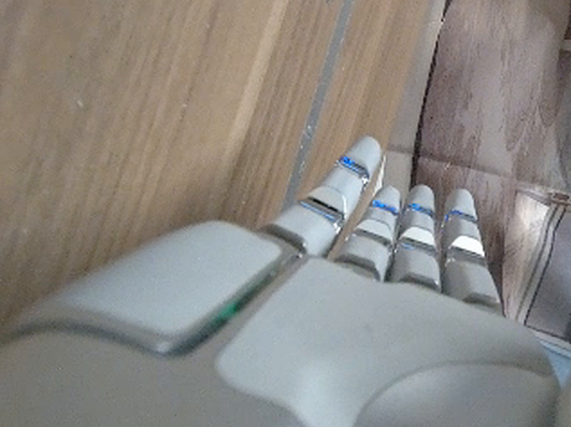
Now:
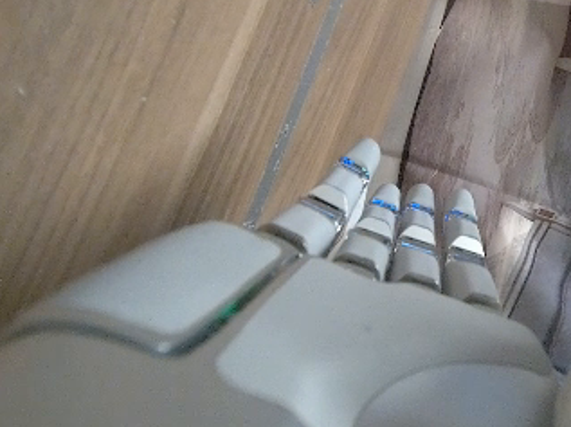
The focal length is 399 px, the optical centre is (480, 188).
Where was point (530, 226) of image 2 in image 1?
[546, 210]
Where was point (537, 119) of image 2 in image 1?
[546, 103]
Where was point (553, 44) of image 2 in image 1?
[557, 26]
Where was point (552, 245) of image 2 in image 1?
[569, 228]
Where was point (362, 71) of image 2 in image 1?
[373, 68]
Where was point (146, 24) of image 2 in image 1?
[184, 29]
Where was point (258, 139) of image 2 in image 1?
[285, 141]
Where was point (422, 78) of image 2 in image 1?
[428, 72]
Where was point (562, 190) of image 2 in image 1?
out of view
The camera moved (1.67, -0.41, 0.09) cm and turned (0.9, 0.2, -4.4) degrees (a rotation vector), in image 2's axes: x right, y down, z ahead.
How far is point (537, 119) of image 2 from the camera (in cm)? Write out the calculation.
Same point in image 1: (546, 103)
Lens distortion: small, but non-square pixels can throw off triangulation
Depth ≈ 53.6 cm
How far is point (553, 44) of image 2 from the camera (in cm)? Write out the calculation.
Same point in image 1: (557, 26)
Lens distortion: small, but non-square pixels can throw off triangulation
Depth ≈ 52.5 cm
